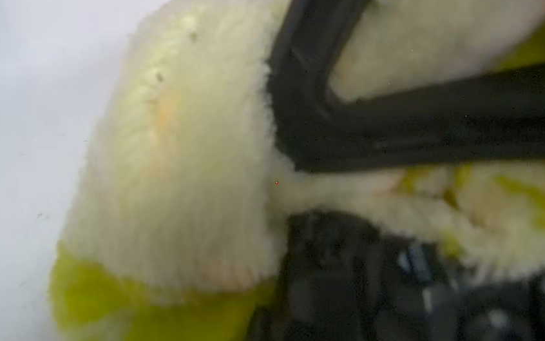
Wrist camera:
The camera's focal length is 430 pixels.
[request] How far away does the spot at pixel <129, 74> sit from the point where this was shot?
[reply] Around 74 mm
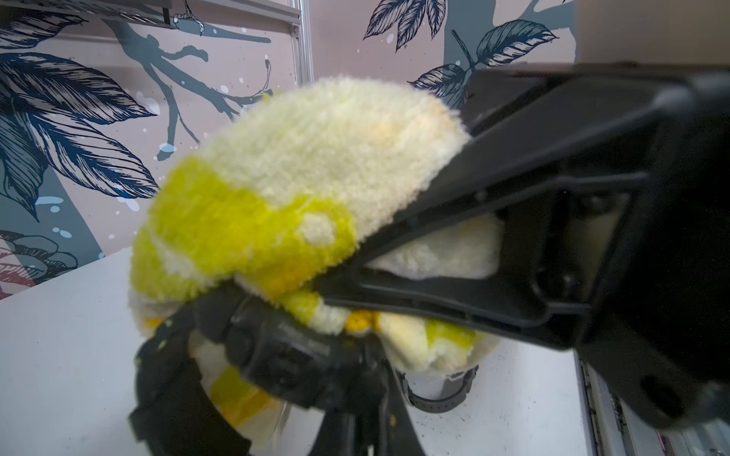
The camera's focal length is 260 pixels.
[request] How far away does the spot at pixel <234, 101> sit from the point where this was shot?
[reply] Around 643 mm
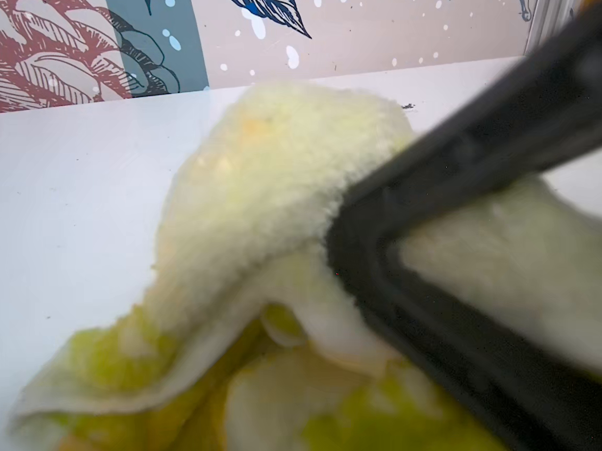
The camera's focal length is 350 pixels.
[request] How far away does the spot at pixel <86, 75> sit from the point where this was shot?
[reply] Around 411 mm
